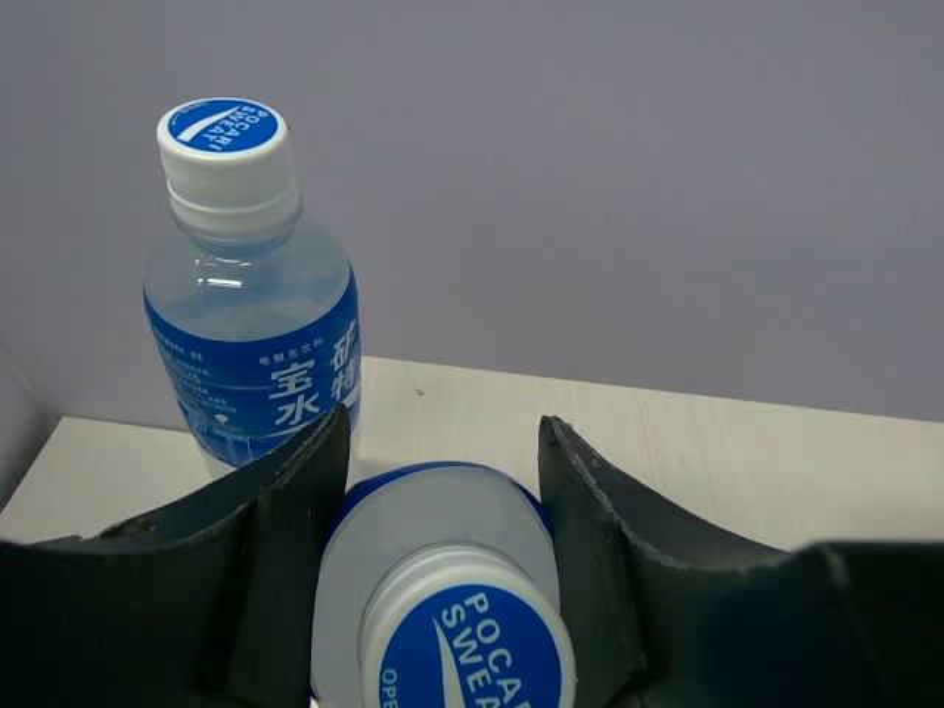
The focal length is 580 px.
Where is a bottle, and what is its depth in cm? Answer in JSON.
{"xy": [251, 288], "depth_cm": 15.4}
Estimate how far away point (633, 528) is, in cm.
7.7
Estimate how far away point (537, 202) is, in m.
0.412
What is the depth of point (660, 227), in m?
0.416
